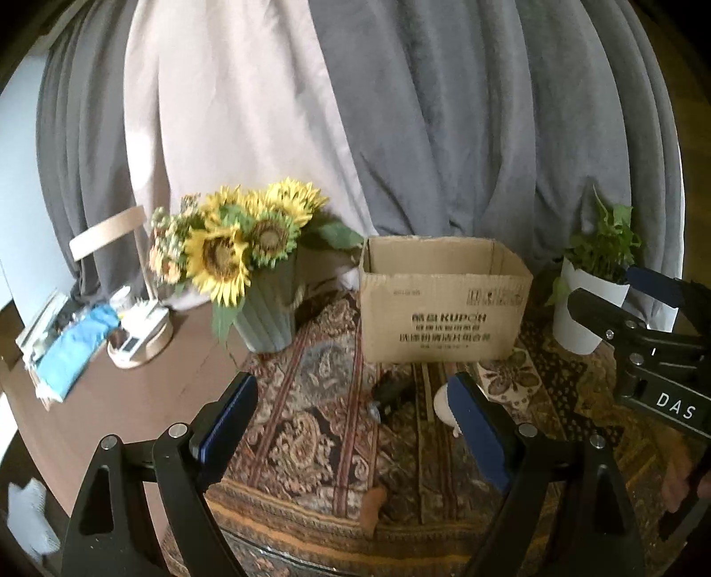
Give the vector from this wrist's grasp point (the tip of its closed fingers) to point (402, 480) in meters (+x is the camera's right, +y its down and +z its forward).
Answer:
(0.053, 0.155, 0.112)

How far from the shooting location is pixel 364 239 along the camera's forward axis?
431mm

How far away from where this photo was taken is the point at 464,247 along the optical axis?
429mm

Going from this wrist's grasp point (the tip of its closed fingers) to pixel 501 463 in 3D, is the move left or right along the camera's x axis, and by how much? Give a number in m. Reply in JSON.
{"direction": "right", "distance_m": 0.042}

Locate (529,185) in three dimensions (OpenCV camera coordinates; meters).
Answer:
(0.284, -0.186, 0.343)

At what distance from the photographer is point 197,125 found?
14.15 inches

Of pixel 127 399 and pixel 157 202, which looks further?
pixel 157 202

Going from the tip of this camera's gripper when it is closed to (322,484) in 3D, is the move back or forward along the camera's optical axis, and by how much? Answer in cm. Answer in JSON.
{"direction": "forward", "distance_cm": 11.3}

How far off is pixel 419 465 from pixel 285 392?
0.675 feet

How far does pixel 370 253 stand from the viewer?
1.491 ft

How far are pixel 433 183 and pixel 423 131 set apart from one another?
0.09 m

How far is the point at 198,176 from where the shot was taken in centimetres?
40.9

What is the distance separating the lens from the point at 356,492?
23.4cm

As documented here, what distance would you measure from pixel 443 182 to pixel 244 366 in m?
0.45

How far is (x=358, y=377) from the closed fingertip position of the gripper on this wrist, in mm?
261

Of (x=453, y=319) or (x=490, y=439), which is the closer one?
(x=490, y=439)

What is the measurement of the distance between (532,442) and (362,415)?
0.938 ft

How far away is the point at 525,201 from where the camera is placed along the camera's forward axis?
1.179 feet

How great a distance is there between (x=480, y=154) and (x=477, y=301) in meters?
0.26

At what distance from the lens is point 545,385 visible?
318 millimetres

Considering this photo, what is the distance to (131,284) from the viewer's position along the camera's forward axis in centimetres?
54.1

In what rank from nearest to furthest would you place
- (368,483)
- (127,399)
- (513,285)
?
(368,483) → (513,285) → (127,399)

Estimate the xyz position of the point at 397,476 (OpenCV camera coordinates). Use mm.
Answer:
(48, 188, 247)

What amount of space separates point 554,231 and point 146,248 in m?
0.89

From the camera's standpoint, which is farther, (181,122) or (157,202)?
(157,202)

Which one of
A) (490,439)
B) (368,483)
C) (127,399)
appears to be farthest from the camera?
(127,399)

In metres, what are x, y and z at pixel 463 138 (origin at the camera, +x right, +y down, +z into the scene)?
(0.176, -0.260, 0.354)
